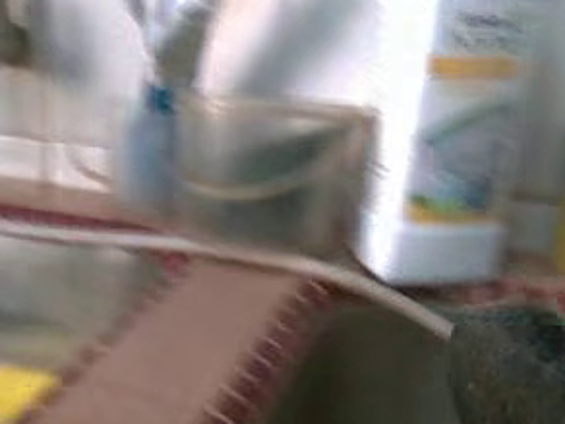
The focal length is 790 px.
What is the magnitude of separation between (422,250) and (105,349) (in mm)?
195

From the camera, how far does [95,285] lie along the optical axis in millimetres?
532

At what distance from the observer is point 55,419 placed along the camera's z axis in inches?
12.09

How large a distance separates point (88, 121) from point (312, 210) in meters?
0.227

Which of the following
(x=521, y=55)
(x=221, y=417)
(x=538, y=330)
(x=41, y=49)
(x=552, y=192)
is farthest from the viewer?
(x=41, y=49)

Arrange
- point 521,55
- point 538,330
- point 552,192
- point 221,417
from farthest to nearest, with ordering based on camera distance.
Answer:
point 552,192 → point 521,55 → point 221,417 → point 538,330

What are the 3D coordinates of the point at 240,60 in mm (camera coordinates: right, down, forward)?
(-31, -106, 561)

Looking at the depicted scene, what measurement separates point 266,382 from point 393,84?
7.35 inches

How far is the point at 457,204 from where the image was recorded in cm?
45.9

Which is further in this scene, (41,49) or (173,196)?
(41,49)

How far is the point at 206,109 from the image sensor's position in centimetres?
47.1

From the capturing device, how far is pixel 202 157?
1.541 ft

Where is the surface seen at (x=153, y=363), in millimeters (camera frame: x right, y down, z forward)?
(-61, 71, 359)

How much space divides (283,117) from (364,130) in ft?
0.158

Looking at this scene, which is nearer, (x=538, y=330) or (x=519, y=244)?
(x=538, y=330)

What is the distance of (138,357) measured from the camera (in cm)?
36.4

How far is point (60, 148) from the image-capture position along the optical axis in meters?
0.617

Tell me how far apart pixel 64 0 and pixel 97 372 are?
34.1 cm

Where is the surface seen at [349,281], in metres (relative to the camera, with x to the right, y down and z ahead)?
(0.037, 0.041, 0.462)

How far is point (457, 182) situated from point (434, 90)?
5.5 cm

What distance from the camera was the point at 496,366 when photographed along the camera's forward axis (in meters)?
0.093

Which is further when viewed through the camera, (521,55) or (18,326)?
(18,326)

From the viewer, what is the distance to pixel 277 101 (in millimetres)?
555
